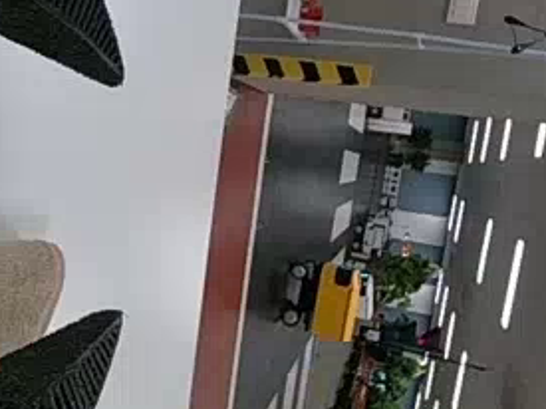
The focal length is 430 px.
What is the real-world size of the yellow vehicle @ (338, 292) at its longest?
approx. 0.72 metres
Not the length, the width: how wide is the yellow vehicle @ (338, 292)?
approx. 0.42 metres
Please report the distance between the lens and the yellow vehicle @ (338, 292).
approx. 4.32 metres
